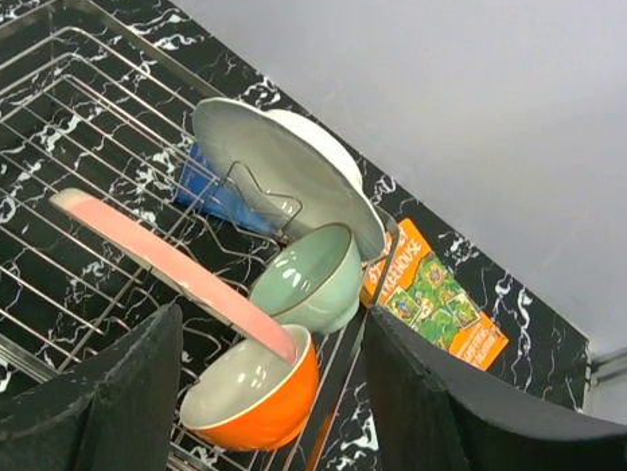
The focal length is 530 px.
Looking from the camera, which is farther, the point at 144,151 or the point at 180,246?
the point at 144,151

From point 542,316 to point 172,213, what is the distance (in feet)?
1.765

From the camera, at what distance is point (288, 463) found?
46.7cm

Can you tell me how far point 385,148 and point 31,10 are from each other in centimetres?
47.7

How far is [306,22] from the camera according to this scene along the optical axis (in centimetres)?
68.1

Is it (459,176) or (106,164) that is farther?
(459,176)

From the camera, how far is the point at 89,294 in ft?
1.512

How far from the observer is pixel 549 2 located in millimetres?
554

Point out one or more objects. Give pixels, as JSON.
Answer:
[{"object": "white plate", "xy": [284, 168]}, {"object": "orange-outside cream bowl", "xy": [259, 397]}, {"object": "blue packet", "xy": [217, 189]}, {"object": "pale green bowl", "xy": [311, 276]}, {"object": "pink-and-cream plate", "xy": [176, 272]}]

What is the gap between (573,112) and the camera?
609 mm

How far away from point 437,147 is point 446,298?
0.199m

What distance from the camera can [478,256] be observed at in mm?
768

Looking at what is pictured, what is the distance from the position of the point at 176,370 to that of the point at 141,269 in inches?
15.22

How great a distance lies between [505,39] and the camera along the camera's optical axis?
1.948 feet

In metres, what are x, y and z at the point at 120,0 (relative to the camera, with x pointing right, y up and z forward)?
(-0.258, 0.314, 0.691)

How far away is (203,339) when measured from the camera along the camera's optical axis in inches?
19.39

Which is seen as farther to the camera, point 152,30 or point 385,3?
point 152,30

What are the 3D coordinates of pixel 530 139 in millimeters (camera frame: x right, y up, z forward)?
(258, 114, 649)
